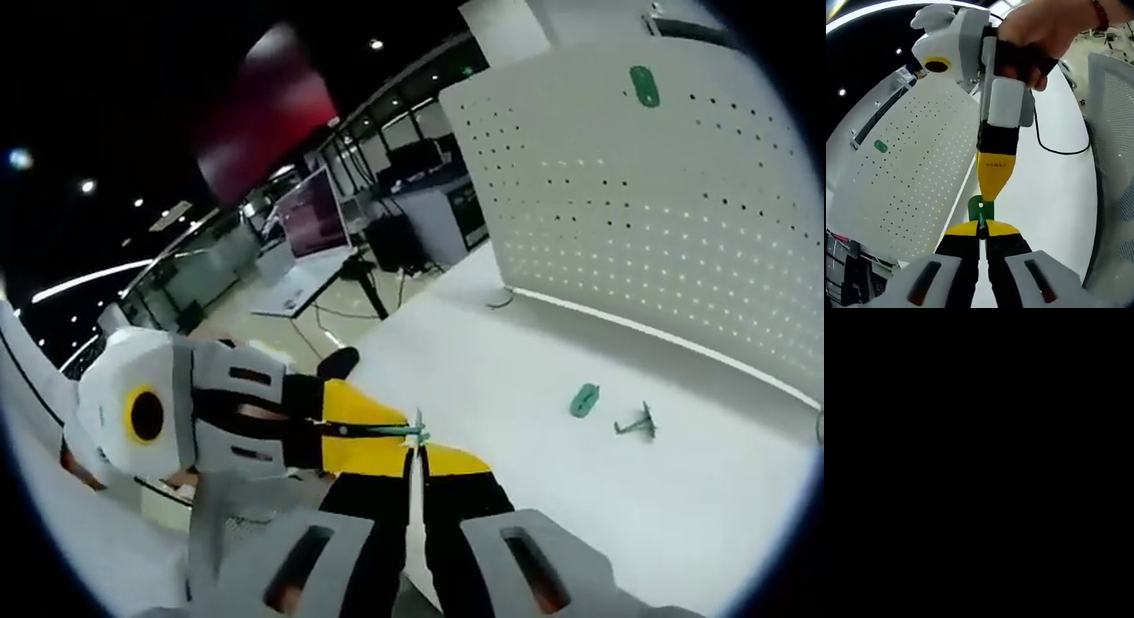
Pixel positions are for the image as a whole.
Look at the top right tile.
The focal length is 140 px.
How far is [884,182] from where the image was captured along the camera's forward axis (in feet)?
1.011

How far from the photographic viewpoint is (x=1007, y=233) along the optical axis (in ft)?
0.253

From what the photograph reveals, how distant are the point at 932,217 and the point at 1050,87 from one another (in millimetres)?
667

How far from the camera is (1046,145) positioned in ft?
1.080

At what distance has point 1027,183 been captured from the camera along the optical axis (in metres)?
0.305

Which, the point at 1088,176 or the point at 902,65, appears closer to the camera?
the point at 1088,176

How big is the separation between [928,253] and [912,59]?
174.55 inches

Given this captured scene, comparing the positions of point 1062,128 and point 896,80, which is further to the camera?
point 896,80

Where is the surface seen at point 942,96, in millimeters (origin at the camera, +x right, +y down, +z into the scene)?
(-151, -232, 499)

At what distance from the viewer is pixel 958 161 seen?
0.499m

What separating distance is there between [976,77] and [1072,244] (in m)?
0.285

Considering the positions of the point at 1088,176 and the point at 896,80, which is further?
the point at 896,80

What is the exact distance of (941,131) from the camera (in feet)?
1.552

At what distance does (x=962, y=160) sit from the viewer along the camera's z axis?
51.3 cm

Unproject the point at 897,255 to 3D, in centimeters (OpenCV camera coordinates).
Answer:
(-25.2, 30.9, 26.8)

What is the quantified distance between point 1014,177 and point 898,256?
431 millimetres

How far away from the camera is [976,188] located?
43.1 cm
